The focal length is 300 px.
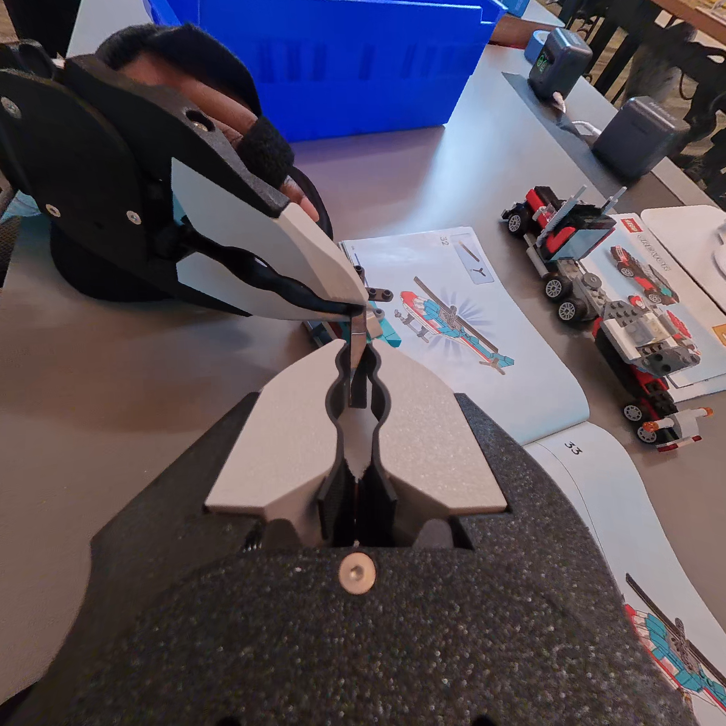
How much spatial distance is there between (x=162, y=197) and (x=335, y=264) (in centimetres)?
7.6

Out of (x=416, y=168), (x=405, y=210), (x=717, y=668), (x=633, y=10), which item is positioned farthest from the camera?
(x=633, y=10)

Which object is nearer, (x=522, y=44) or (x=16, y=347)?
(x=16, y=347)

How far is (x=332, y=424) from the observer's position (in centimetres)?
8.4

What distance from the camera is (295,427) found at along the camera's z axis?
0.271 feet

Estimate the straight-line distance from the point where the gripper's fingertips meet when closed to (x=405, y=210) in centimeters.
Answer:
20.6

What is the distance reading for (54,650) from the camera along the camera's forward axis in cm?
12.4

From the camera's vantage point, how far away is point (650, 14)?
1.380 metres

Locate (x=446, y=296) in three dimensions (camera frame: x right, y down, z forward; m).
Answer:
(0.069, -0.055, 0.250)

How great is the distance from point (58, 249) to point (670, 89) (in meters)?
3.186

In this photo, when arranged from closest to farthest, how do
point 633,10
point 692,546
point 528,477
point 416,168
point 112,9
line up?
point 528,477, point 692,546, point 416,168, point 112,9, point 633,10

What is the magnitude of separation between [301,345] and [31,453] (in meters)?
0.148

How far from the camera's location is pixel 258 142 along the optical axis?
0.430 feet

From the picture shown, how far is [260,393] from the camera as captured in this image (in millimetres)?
95

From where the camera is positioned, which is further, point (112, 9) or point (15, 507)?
point (112, 9)

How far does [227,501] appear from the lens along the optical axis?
0.212 feet

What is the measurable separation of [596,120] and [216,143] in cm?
63.1

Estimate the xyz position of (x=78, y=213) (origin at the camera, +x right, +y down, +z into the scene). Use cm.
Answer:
(-12.5, -6.5, 13.3)

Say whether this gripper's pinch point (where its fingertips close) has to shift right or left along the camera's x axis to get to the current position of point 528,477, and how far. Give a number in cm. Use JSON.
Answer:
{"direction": "right", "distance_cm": 4.0}

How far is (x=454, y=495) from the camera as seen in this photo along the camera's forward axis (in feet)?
0.219

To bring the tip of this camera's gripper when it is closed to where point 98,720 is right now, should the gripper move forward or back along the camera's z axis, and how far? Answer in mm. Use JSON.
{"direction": "back", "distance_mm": 108}

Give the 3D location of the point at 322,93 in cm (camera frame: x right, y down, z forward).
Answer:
(-3.7, -24.8, 28.1)

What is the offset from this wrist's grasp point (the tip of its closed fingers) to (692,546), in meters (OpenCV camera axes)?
(0.209, 0.124, 0.047)

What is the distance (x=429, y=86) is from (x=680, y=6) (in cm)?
177.6

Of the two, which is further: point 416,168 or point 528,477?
point 416,168

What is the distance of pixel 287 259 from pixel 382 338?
0.096m

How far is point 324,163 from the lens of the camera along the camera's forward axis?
30.3 centimetres
